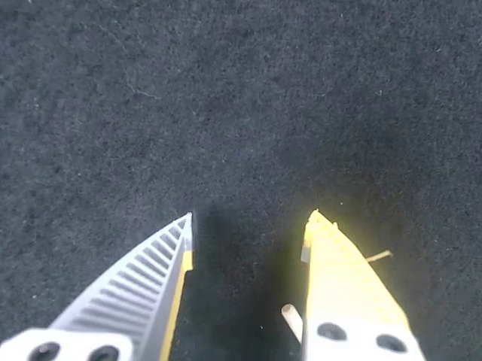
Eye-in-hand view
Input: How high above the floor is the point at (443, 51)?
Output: 0.0 centimeters
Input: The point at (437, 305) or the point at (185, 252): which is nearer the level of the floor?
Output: the point at (437, 305)
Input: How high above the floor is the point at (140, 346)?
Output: 6.9 centimeters
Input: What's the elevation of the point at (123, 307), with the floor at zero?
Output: 5.7 centimeters
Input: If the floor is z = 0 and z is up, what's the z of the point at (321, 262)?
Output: 4.8 centimeters
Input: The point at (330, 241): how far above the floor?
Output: 3.9 centimeters
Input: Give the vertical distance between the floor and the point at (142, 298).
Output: 5.4 centimeters
